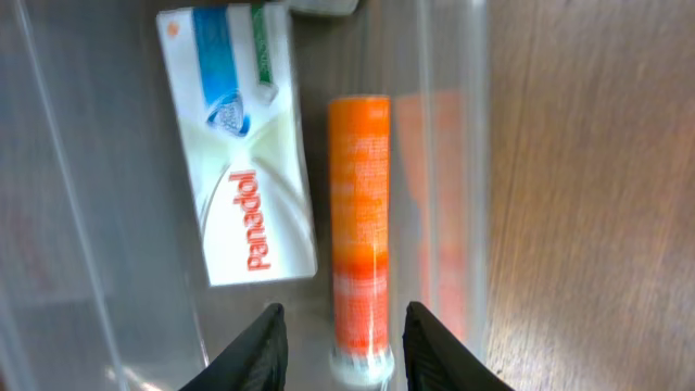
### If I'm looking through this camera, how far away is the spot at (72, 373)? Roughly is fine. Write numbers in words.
twenty-one centimetres

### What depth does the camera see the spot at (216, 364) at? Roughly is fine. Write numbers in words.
six centimetres

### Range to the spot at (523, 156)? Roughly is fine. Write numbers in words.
twenty centimetres

